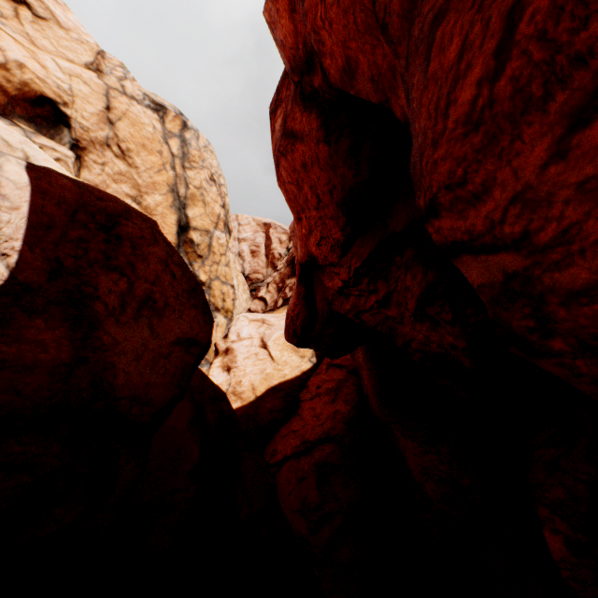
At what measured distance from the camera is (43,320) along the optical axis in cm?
339

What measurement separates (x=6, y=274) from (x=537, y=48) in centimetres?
472

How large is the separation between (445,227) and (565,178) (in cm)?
105

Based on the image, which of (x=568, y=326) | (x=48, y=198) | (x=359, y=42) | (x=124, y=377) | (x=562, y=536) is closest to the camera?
(x=568, y=326)

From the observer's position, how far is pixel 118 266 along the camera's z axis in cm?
402

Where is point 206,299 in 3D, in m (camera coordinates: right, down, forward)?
(-1.51, 0.01, 4.84)

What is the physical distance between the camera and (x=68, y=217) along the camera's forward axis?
361 centimetres

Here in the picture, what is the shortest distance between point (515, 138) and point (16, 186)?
4.59 m

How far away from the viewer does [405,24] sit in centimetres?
249

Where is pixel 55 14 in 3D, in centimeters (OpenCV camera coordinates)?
(-1264, -1478, 1553)

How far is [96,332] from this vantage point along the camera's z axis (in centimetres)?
378

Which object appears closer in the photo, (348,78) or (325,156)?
(348,78)

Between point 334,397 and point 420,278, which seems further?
point 334,397

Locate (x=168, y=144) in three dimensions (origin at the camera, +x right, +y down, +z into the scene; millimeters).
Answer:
(-8412, -9980, 19297)

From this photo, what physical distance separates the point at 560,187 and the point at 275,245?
37527 mm

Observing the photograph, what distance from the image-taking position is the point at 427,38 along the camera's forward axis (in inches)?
85.8

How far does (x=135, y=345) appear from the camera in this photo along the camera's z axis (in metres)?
4.06

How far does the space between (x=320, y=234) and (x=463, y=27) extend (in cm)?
541

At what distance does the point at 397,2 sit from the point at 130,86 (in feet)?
70.4

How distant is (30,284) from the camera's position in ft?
10.9

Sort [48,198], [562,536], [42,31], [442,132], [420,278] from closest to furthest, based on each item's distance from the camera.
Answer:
[442,132], [48,198], [420,278], [562,536], [42,31]

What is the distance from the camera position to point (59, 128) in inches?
522

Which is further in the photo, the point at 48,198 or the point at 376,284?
the point at 376,284
